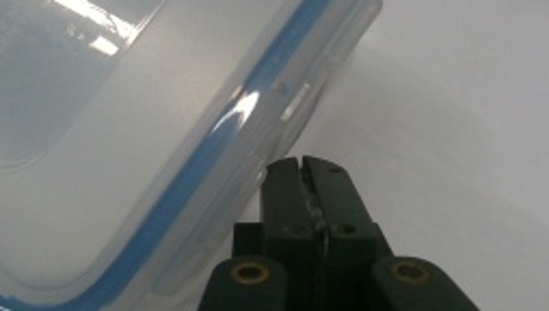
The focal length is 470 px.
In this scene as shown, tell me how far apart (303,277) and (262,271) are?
10 mm

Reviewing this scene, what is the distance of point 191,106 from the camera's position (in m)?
0.163

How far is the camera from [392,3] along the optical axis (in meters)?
0.176

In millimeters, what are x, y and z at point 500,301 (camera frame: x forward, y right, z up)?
(142, 68, -44)

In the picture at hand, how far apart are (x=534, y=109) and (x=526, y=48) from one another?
0.076 feet

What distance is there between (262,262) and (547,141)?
126 mm

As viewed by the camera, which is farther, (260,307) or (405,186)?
(405,186)

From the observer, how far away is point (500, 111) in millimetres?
161

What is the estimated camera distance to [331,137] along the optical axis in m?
0.163

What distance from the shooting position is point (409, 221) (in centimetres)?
15.1

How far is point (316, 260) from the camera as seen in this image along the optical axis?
7.8cm

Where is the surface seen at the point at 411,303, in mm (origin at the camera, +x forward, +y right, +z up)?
(64, 19, -20)

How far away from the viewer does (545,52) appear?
16.7cm

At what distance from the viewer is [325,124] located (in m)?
0.164

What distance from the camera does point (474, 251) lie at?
146 millimetres

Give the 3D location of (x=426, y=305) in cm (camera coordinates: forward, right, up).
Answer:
(6.3, 2.1, -2.0)

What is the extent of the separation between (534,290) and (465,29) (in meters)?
0.091

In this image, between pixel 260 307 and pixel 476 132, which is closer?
pixel 260 307

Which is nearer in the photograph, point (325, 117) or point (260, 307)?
point (260, 307)
